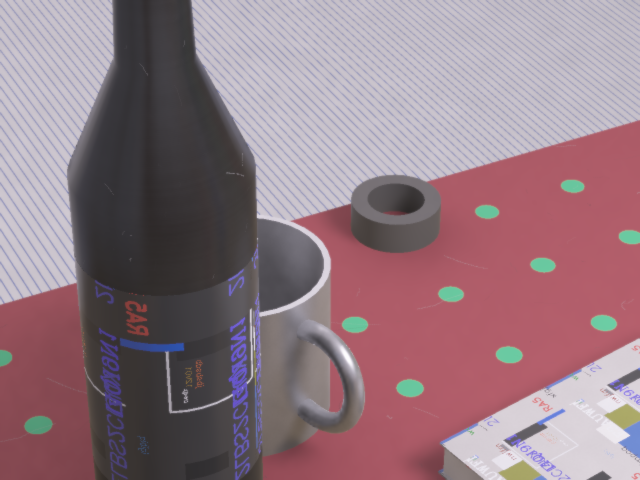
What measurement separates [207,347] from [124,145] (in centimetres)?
9.6

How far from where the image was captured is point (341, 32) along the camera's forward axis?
3.00m

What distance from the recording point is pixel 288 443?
874mm

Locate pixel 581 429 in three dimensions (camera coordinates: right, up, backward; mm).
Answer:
(123, -89, -860)

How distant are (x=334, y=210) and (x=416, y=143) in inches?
66.24

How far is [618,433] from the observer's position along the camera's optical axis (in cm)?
85.7

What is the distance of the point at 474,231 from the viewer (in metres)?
1.03

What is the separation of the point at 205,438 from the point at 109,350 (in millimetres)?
58

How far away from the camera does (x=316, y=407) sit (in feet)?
2.83

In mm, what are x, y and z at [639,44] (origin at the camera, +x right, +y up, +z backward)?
(518, 317, -2964)

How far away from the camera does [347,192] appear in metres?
2.61

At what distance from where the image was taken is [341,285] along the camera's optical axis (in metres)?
0.98

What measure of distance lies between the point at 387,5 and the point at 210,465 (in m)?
2.35

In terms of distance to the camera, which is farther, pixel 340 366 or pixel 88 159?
pixel 340 366

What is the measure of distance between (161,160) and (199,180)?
0.056 feet

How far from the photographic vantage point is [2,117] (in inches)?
109.27

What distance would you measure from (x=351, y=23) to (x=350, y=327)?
6.910 ft

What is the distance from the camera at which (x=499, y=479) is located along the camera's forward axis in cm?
83.1

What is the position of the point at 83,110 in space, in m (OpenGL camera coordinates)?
(-0.361, 0.198, -2.793)
